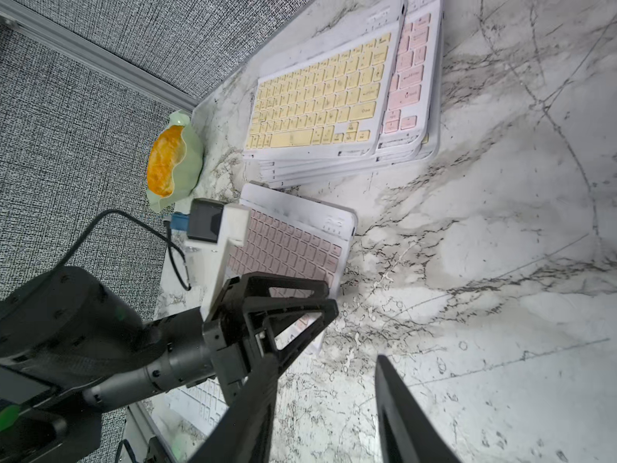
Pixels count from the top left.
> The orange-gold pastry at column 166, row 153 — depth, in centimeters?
54.3 centimeters
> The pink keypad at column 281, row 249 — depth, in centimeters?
35.3 centimeters
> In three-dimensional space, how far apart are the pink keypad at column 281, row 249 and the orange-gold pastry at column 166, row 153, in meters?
0.375 meters
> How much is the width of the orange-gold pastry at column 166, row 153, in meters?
0.066 meters
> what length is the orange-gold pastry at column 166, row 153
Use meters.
0.144 meters
